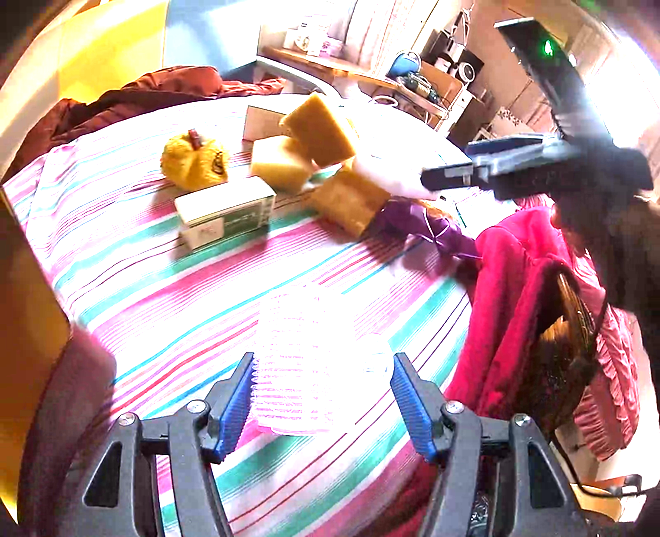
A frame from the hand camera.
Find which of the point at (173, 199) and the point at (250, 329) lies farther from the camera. the point at (173, 199)
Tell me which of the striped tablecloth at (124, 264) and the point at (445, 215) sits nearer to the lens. the striped tablecloth at (124, 264)
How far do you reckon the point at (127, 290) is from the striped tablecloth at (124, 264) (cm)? about 2.3 centimetres
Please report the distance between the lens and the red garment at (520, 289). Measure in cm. about 19.2 centimetres
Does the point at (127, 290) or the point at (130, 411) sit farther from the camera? the point at (127, 290)
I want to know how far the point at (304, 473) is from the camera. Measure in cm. about 11.4 centimetres
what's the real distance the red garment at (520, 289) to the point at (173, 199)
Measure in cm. about 33.3 centimetres
